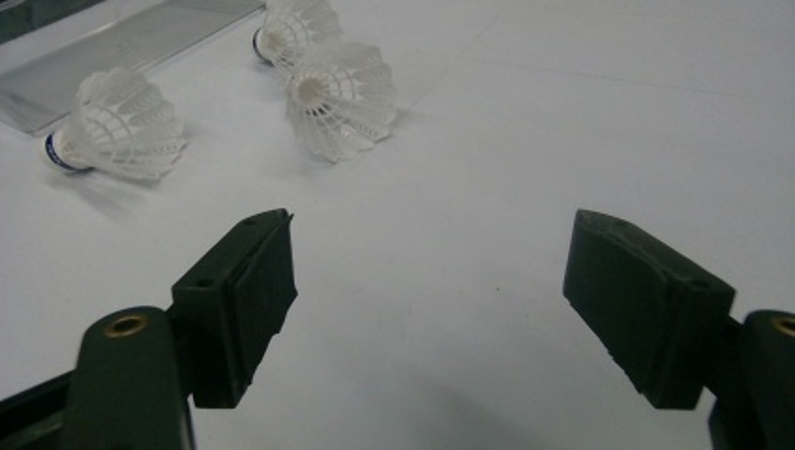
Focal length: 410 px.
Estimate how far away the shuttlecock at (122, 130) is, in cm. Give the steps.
Real size ≈ 5.9 cm
Endpoints: (100, 167), (152, 84)
Apparent size = √((152 - 100)² + (167 - 84)²) = 98 px
Depth = focal length · real size / apparent size = 410 · 5.9 / 98 = 24.7 cm
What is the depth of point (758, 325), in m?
0.062
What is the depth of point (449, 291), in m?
0.164
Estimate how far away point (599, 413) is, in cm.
12.7
